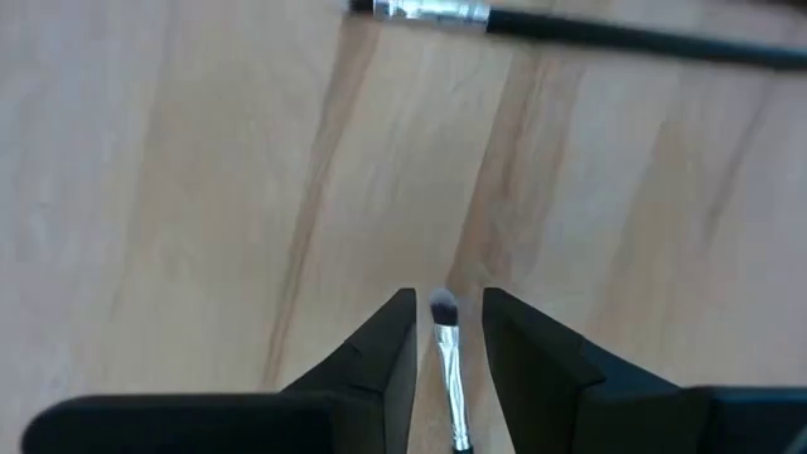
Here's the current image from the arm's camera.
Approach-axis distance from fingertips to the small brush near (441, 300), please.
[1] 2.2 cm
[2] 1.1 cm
[2] 1.1 cm
